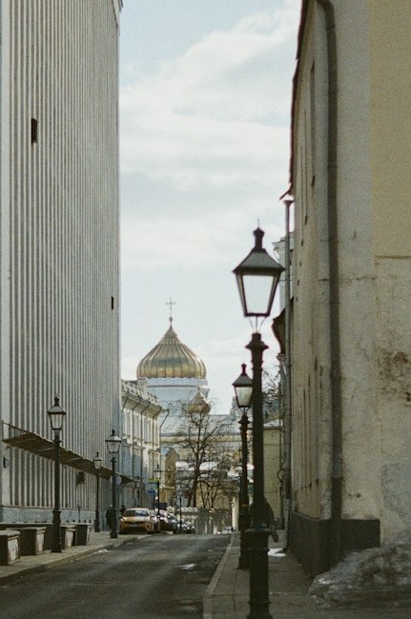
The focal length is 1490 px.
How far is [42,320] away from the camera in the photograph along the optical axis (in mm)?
66618

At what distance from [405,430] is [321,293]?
7.99 feet

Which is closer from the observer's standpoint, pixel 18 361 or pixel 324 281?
pixel 324 281

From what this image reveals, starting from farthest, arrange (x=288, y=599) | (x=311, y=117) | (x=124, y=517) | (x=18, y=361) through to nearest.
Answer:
(x=124, y=517) → (x=18, y=361) → (x=311, y=117) → (x=288, y=599)

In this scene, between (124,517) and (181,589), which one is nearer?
(181,589)

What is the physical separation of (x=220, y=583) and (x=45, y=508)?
42.2m

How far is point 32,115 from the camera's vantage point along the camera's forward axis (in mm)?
64313

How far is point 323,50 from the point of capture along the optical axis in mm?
23107

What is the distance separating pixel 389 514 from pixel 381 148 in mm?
5508

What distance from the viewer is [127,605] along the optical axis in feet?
71.8

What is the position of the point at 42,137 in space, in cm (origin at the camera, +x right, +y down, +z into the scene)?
(-743, -782, 6789)

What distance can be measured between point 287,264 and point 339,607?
4441 cm

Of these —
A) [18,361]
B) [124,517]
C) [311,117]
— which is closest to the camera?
[311,117]

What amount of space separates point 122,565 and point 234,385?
774 cm

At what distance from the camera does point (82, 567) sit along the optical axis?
35634 millimetres

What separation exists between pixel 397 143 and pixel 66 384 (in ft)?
182

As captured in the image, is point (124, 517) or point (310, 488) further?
point (124, 517)

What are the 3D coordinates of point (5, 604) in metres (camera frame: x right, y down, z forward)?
(-3.06, 4.52, 22.41)

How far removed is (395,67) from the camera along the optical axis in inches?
901

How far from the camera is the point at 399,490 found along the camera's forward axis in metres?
22.0

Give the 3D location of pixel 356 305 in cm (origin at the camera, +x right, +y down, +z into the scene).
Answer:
(222, -6, 2213)

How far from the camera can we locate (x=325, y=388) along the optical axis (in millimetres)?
22346

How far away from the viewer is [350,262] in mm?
22279
